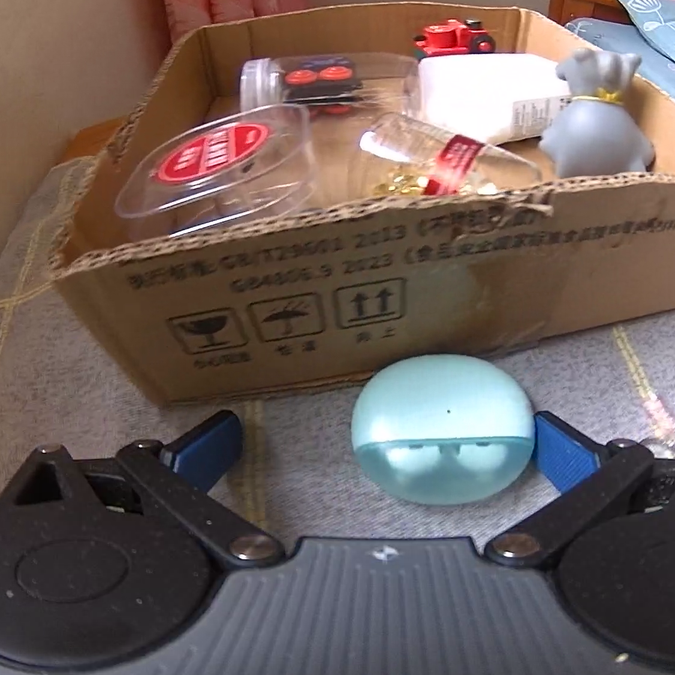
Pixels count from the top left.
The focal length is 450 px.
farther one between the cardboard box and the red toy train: the red toy train
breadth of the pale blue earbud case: 5.5 centimeters
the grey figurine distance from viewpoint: 18.4 centimeters
